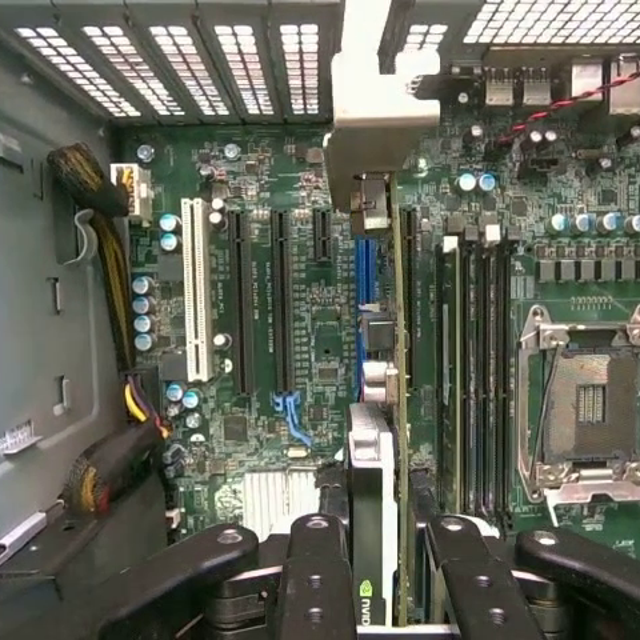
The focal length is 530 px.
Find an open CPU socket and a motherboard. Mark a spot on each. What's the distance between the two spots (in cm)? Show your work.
Open CPU socket: pixel (591, 392), depth ≈ 27.2 cm
Motherboard: pixel (252, 200), depth ≈ 26.0 cm
Offset in the image plane ≈ 19.9 cm
Depth offset = 27.2 - 26.0 = 1.2 cm
Distance = sqrt(offset in the image plane^2 + depth offset^2) = sqrt(19.9^2 + 1.2^2) = 19.9 cm
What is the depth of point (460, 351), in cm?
26.5
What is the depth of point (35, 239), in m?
0.190
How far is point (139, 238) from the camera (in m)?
0.259
